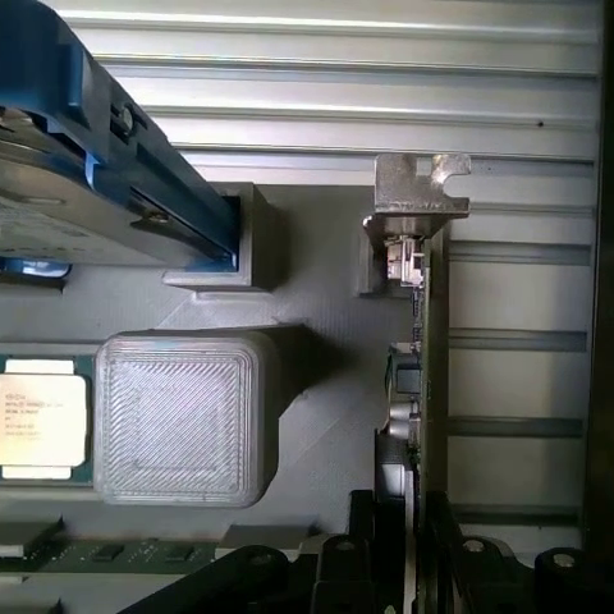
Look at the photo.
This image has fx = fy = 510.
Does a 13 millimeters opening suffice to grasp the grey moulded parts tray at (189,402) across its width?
No.
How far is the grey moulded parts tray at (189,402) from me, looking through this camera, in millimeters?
About 77 millimeters.
